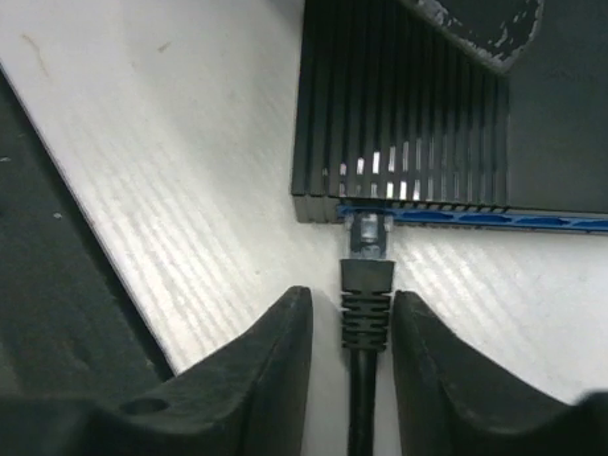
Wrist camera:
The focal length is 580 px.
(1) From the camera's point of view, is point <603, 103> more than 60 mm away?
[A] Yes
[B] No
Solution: [A] Yes
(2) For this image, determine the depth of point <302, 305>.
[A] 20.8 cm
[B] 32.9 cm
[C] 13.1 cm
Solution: [C] 13.1 cm
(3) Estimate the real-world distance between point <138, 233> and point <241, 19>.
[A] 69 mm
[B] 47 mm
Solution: [A] 69 mm
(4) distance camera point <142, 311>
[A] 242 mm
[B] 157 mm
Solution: [B] 157 mm
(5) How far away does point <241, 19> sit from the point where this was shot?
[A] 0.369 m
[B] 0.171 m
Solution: [B] 0.171 m
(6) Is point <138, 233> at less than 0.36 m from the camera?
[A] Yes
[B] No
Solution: [A] Yes
